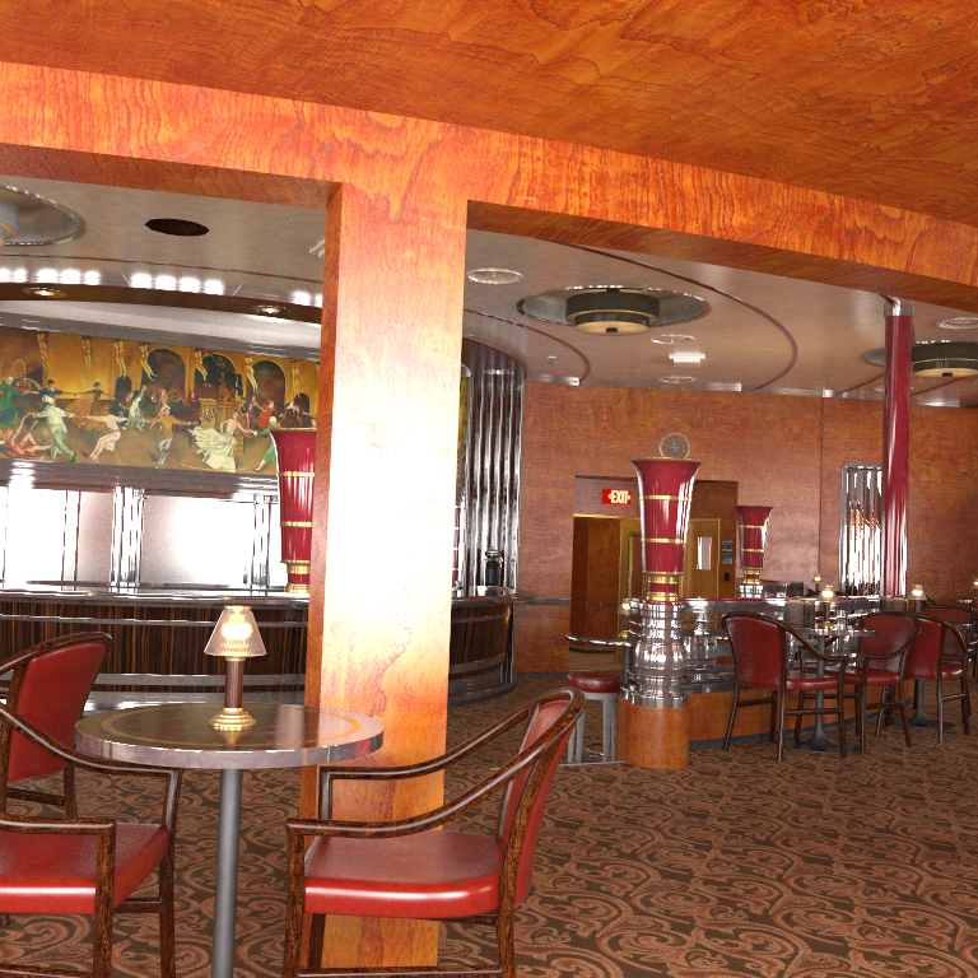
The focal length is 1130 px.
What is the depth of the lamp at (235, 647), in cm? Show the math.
Opposite edges: (235, 605), (235, 730)
True size ≈ 26.8 cm
Size in the image = 730 - 605 = 125 px
Depth = focal length * true size / size in the image = 1130 * 26.8 / 125 = 242.3 cm
